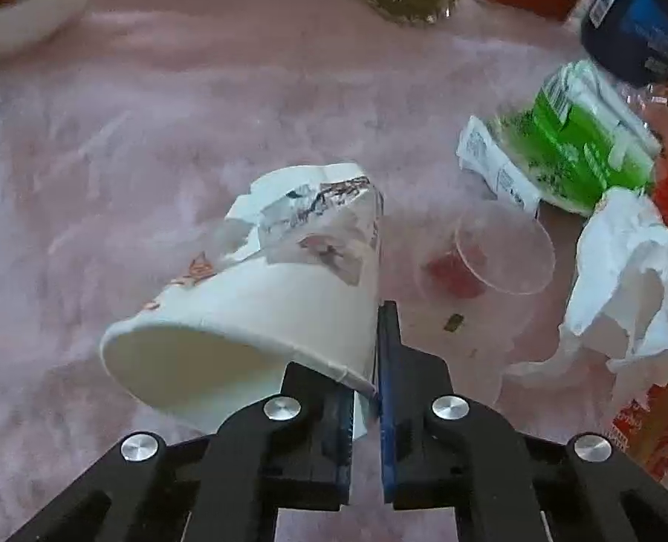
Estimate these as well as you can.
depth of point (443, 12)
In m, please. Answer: about 0.259 m
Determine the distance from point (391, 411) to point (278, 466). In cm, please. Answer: about 2.4 cm
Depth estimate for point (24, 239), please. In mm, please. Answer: about 152 mm
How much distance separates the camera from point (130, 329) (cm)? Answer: about 9.4 cm
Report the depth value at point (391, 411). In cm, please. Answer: about 8.4 cm
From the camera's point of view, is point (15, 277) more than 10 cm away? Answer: yes
